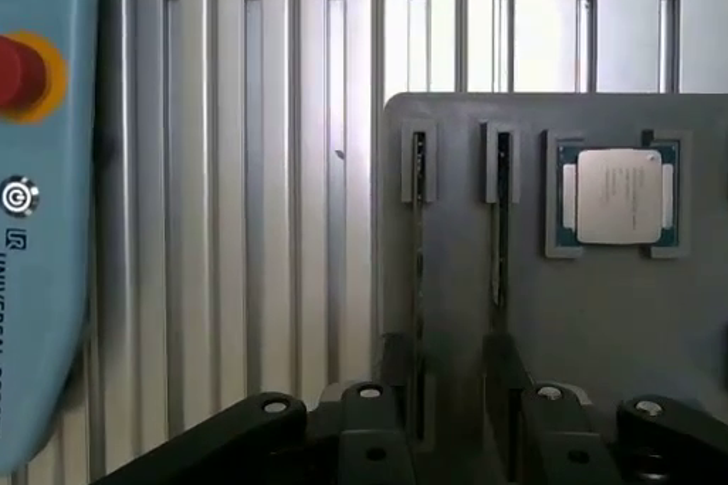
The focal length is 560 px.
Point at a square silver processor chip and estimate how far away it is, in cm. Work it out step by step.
Pixel: (619, 180)
Edge pixels: (620, 149), (620, 244)
Size in pixels = 244 − 149 = 95 px
True size ≈ 4.2 cm
Distance from the camera = focal length × true size ÷ size in pixels = 560 × 4.2 ÷ 95 = 24.8 cm
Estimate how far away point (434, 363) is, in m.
0.263
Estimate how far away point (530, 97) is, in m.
0.260
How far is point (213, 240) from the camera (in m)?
0.274
